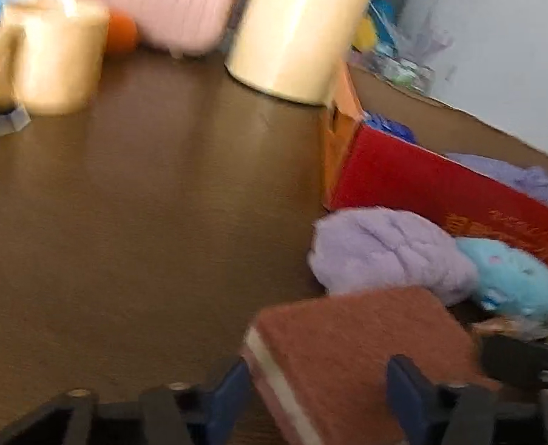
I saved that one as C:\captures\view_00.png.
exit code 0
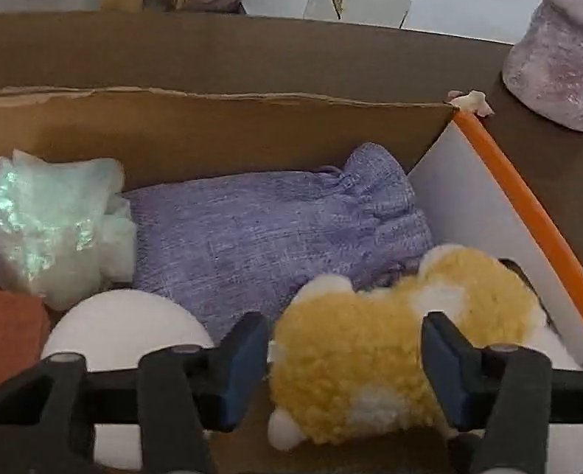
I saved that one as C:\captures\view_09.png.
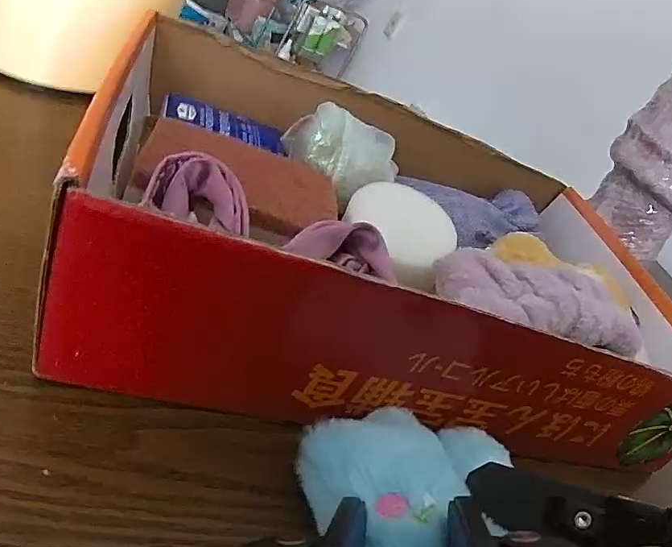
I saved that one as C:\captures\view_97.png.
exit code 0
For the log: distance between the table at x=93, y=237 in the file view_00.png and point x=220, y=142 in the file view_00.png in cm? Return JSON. {"answer_cm": 17.0}
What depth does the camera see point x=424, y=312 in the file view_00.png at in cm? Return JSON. {"answer_cm": 18.8}
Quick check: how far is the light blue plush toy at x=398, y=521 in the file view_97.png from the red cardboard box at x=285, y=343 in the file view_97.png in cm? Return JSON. {"answer_cm": 6.8}
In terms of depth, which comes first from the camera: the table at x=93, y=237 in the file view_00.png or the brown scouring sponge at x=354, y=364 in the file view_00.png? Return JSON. {"answer": "brown scouring sponge"}
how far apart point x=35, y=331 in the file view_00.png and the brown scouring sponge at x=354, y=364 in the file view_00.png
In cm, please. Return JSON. {"answer_cm": 13.2}
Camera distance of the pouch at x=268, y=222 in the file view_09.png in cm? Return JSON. {"answer_cm": 22.6}
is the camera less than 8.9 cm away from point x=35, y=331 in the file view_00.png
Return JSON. {"answer": false}
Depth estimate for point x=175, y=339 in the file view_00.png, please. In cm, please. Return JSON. {"answer_cm": 19.3}
